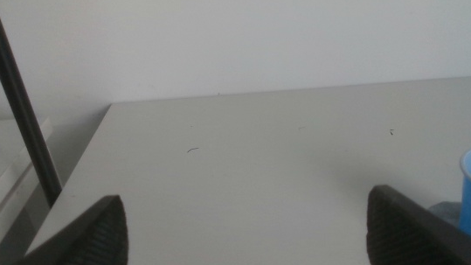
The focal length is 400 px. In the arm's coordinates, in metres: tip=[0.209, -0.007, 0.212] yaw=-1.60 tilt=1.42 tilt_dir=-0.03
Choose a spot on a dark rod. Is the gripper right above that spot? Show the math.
Dark rod: pixel (10, 83)
Spot straight below the gripper: below the picture
Error right in the picture ≈ -0.245 m
Error up in the picture ≈ 0.298 m
Picture right, in the arm's axes = (cos(yaw), sin(yaw)) = (cos(-1.60), sin(-1.60)) = (-0.029, -1.000)
Picture up, in the arm's axes = (-sin(yaw), cos(yaw)) = (1.000, -0.029)
Move = error right * picture right + error up * picture up = -0.245 * (-0.029, -1.000) + 0.298 * (1.000, -0.029) = (0.305, 0.236) m
Target = tip + move = (0.209, -0.007) + (0.305, 0.236) = (0.514, 0.229) m
Distance to move = sqrt(0.305^2 + 0.236^2) = 0.386 m
Lined up (within 0.02 m)? 0.386 >= 0.02, so no
